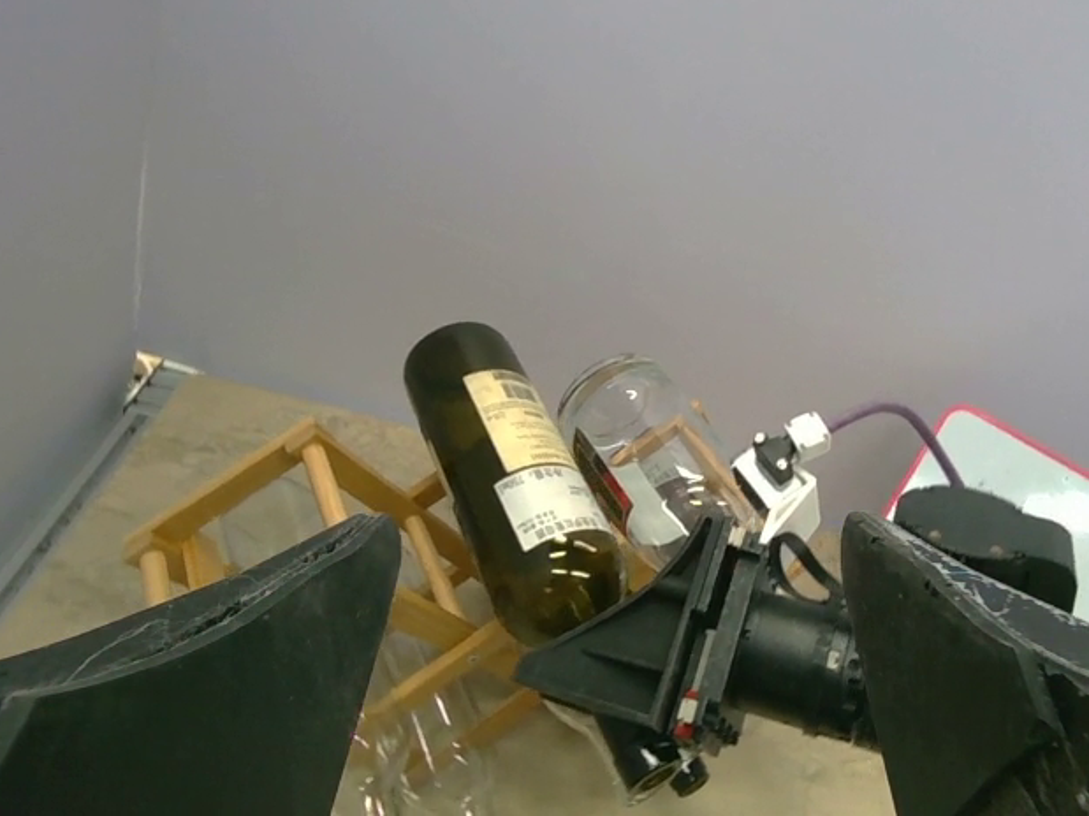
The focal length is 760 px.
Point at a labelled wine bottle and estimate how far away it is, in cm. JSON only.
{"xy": [533, 524], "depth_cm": 38.4}
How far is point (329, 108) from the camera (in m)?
0.650
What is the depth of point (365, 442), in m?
0.785
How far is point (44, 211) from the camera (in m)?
0.526
